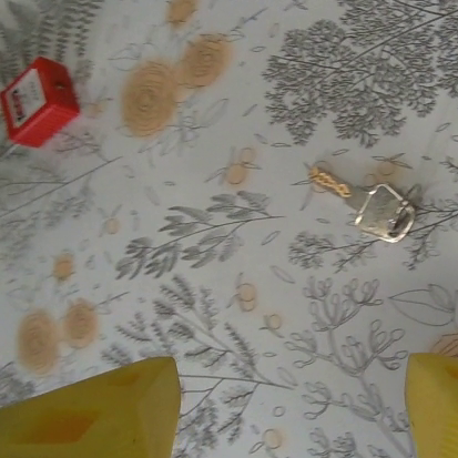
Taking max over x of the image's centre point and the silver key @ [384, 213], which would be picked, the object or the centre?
the object
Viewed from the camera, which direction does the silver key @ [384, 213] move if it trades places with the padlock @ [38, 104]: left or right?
left
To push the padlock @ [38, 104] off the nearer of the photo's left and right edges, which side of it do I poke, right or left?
right
